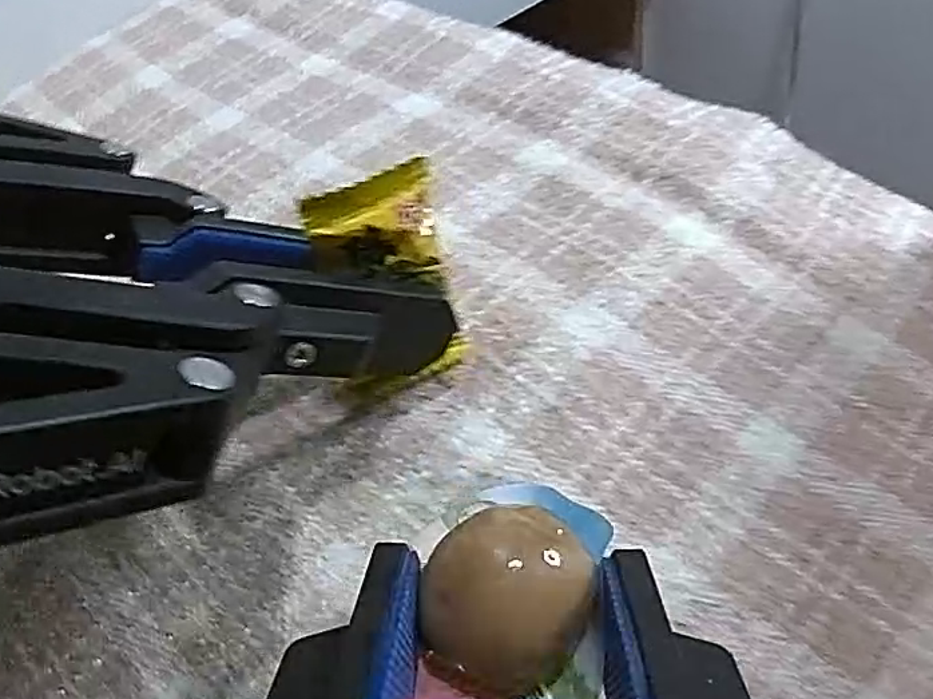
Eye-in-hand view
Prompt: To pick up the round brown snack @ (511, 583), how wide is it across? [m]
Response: 0.025

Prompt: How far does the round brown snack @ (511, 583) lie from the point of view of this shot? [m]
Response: 0.112

